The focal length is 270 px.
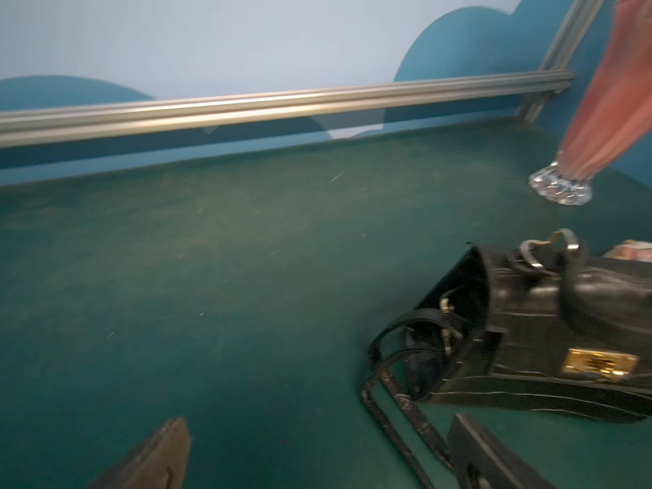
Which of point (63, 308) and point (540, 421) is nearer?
point (540, 421)

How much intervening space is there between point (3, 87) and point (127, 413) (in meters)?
0.412

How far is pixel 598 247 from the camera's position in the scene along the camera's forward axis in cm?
36.7

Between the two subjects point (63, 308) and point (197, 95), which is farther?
point (197, 95)

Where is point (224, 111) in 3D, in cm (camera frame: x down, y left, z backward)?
(-17.9, 14.6, -39.5)

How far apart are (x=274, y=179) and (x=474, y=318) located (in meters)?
0.323

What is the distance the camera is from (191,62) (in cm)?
38.6

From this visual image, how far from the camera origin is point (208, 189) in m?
0.385

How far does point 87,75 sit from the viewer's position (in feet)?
1.168

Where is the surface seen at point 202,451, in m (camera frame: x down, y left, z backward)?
(0.143, 0.092, -0.197)

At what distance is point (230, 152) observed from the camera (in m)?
0.464

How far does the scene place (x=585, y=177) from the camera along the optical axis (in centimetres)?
40.1

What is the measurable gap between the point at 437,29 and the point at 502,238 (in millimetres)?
354

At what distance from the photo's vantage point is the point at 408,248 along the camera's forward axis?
33.9cm

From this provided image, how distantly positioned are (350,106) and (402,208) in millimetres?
194

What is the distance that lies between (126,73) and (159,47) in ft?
0.182

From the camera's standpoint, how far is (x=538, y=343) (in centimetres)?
16.1

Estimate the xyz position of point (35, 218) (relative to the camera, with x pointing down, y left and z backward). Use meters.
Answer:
(-0.031, 0.358, -0.330)

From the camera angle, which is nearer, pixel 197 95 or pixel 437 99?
pixel 197 95

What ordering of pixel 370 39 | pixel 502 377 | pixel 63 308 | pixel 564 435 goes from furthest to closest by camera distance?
pixel 370 39 > pixel 63 308 > pixel 564 435 > pixel 502 377

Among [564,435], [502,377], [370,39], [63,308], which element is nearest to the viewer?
[502,377]

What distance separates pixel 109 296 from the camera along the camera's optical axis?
0.888ft

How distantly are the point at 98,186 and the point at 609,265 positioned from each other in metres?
0.527
